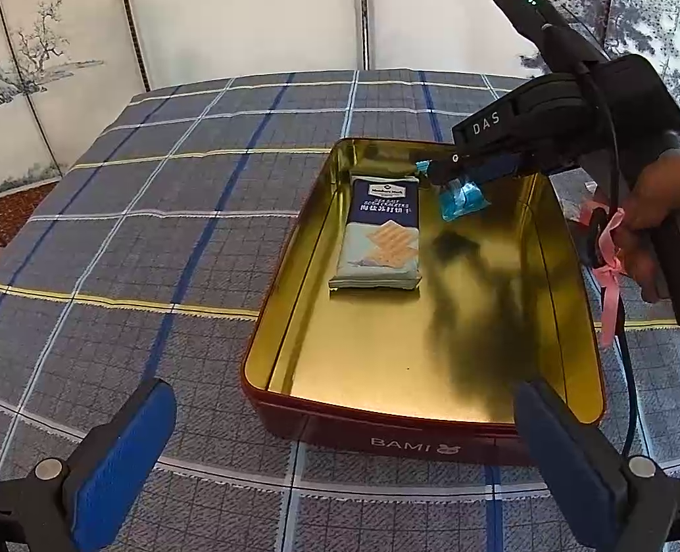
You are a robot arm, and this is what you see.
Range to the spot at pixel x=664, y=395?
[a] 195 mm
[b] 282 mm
[a] 195 mm
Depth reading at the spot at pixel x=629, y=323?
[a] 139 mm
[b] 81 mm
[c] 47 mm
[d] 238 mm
[d] 238 mm
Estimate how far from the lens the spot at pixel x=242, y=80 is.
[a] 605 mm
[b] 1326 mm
[a] 605 mm
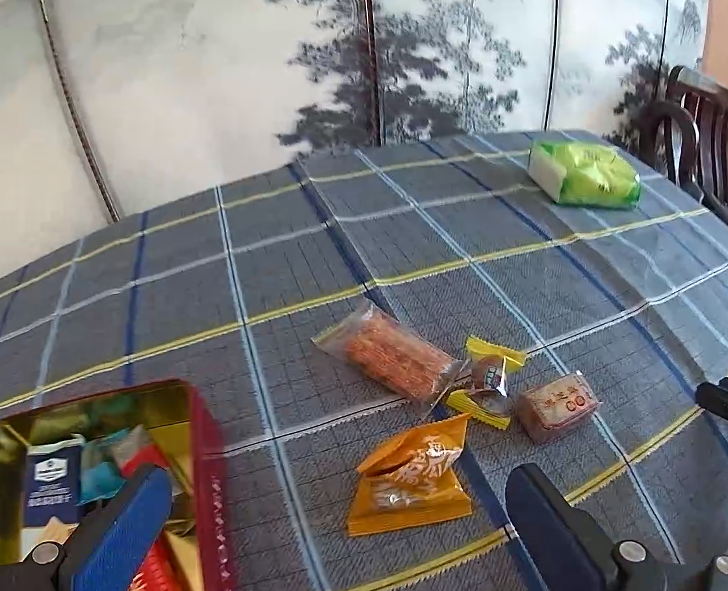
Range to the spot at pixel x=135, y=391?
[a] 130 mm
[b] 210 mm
[b] 210 mm
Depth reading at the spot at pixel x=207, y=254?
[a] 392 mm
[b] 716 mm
[a] 392 mm
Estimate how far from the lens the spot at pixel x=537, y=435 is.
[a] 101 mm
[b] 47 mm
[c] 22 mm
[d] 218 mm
[d] 218 mm
